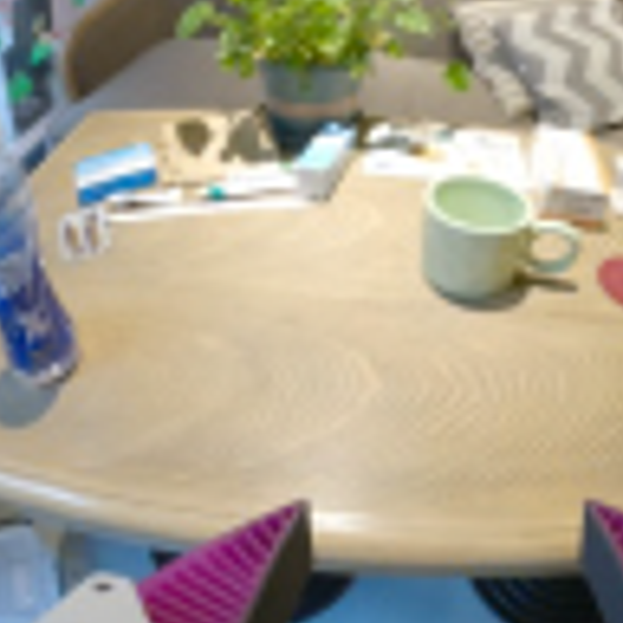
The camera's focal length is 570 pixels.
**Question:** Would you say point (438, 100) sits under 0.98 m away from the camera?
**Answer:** no

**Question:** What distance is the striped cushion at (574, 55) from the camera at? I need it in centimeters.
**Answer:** 123 cm

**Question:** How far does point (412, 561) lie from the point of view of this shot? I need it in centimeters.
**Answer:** 35 cm

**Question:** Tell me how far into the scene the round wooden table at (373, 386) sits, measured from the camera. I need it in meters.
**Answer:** 0.45 m

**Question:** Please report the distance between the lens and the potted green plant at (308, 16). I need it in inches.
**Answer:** 24 in

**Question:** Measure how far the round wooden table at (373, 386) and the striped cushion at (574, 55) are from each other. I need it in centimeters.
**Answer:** 122 cm

